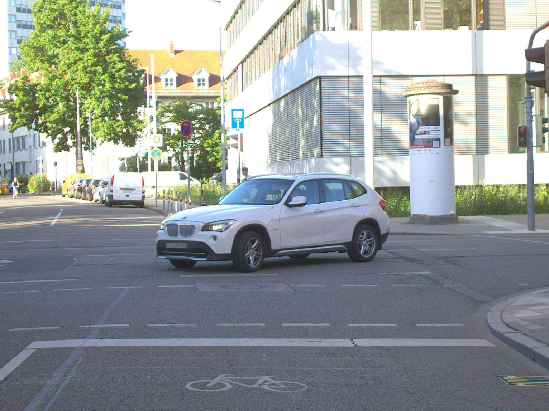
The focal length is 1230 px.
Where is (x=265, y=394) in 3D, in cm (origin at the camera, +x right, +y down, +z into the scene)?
(-7, 134, 879)

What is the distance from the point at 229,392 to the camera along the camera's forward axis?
8.86 m

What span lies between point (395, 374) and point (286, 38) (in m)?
52.9

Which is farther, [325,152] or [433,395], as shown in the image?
[325,152]

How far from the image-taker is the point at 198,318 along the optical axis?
1335 cm

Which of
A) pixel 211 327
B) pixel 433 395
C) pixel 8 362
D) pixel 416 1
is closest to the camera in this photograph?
pixel 433 395

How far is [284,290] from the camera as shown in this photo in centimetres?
1631

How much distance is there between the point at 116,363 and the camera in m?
10.3

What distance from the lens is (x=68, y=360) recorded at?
1042 cm

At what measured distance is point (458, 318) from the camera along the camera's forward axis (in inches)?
531

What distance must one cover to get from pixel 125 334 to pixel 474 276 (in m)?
7.77

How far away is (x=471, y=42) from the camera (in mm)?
47396

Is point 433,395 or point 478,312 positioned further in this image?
point 478,312

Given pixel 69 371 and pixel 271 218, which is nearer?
pixel 69 371

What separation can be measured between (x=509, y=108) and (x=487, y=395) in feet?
131

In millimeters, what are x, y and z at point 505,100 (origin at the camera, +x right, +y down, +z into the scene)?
(8981, -4056, 47676)

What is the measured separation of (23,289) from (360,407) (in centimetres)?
969

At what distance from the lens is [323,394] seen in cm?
885

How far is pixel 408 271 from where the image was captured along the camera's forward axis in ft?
63.0

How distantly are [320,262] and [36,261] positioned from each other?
5402 millimetres

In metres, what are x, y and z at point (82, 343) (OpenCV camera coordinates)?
(-1.80, 1.28, 11.52)

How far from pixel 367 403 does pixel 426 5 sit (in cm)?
4509

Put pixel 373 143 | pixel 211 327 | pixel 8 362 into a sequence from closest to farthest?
1. pixel 8 362
2. pixel 211 327
3. pixel 373 143
